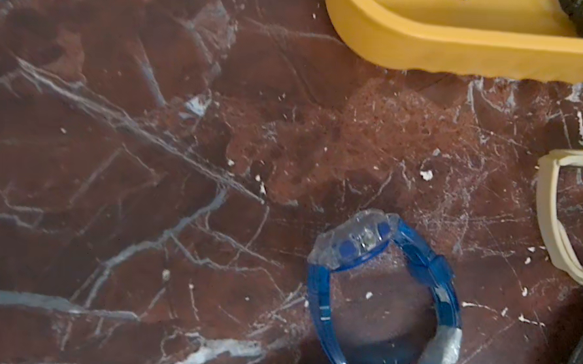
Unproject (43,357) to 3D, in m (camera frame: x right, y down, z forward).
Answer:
(-0.110, 0.072, 0.212)

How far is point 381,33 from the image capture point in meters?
0.176

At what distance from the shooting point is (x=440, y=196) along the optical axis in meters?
0.226

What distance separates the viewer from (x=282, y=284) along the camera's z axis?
0.218 metres

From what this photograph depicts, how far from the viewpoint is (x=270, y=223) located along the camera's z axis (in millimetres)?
222

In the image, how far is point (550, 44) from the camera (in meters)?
0.168

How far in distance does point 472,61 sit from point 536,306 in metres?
0.122

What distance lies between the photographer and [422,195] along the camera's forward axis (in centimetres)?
22.6

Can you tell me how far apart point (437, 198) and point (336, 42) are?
94mm

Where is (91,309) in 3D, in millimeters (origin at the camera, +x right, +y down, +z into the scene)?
(-92, 54, 214)

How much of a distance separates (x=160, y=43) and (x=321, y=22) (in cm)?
8.6

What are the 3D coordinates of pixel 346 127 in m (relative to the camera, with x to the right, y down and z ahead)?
(0.029, -0.027, 0.228)

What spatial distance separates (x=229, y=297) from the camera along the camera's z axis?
0.712 ft

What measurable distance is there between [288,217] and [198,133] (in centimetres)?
6.1

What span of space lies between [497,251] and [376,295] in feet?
0.220

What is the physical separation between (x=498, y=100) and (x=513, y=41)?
71 mm

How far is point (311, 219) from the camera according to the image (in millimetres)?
223

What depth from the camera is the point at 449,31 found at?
0.167 metres
